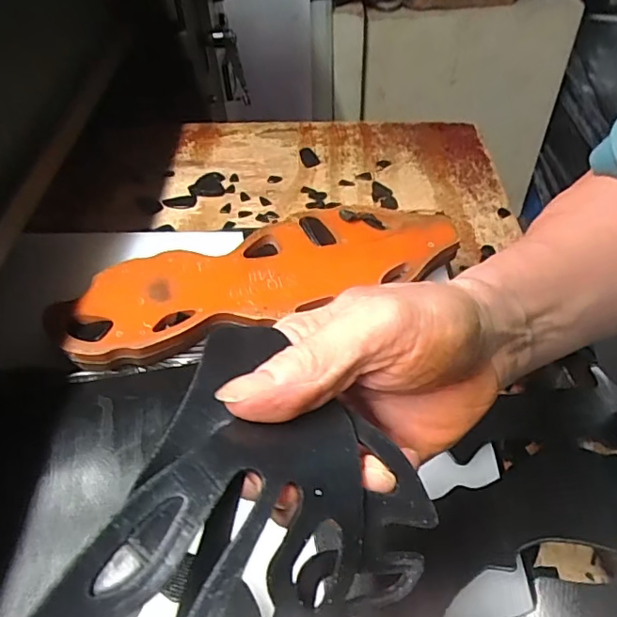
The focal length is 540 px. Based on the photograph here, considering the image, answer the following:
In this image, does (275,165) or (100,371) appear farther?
(275,165)

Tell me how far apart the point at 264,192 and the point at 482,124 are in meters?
1.351

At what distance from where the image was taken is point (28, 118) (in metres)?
0.682

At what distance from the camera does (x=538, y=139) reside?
178.9cm

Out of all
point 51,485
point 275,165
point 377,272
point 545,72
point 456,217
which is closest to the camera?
point 51,485

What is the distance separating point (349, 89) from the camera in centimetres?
157.1

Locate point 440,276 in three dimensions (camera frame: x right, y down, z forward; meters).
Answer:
(0.112, -0.027, 0.460)

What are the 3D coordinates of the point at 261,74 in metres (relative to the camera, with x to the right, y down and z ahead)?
(-0.136, -0.661, 1.537)

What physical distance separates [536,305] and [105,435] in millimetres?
274

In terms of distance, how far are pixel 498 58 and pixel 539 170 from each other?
39.6cm

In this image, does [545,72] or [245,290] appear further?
[545,72]

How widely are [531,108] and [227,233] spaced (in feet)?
5.034

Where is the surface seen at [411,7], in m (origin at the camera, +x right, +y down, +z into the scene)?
(0.278, -0.816, 1.492)

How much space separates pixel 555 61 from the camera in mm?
1611

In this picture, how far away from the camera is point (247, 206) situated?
58.5 centimetres

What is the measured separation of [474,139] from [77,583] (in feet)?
2.151

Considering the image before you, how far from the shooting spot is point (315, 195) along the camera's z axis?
0.596 m

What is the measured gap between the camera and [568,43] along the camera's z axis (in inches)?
62.14

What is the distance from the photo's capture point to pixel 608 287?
0.298 m

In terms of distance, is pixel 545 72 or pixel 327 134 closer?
pixel 327 134

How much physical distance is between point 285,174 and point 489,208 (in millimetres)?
229

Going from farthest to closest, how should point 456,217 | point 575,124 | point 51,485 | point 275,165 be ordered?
point 575,124 → point 275,165 → point 456,217 → point 51,485

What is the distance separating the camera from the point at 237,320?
1.320 ft
